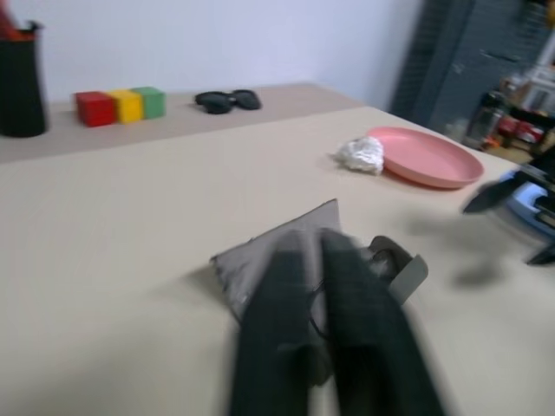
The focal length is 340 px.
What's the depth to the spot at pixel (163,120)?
56.4 cm
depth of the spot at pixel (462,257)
36.1 cm
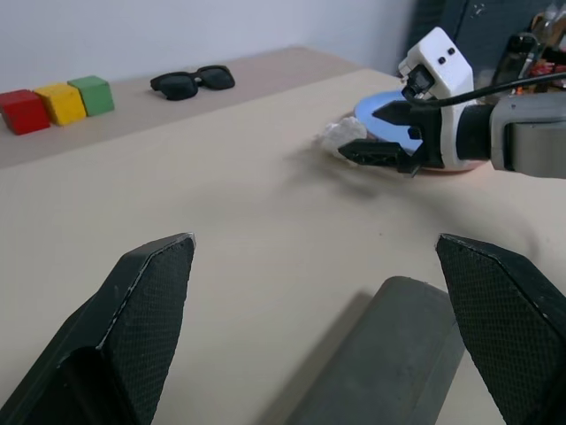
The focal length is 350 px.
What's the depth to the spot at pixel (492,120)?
27.5 cm
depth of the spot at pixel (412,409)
16.7 cm
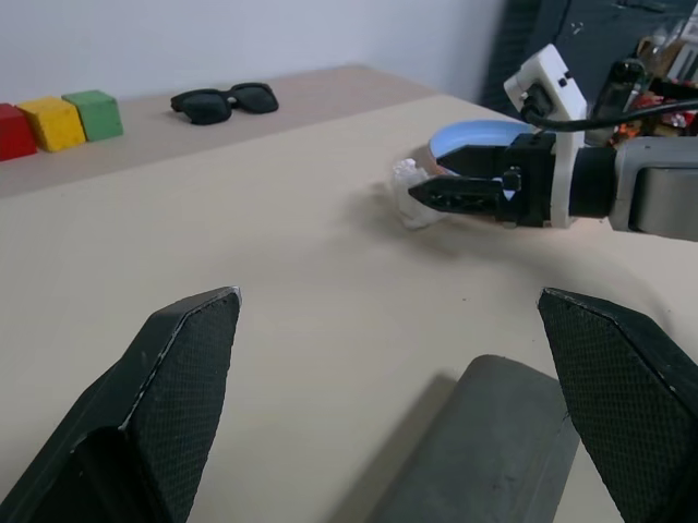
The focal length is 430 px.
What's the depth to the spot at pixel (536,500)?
16.6 cm
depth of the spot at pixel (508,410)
19.6 cm
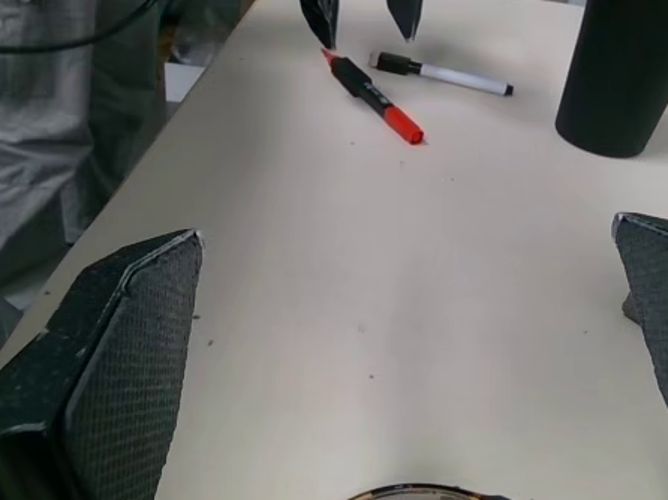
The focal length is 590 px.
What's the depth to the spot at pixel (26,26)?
73.7 cm
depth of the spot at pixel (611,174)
34.7 cm
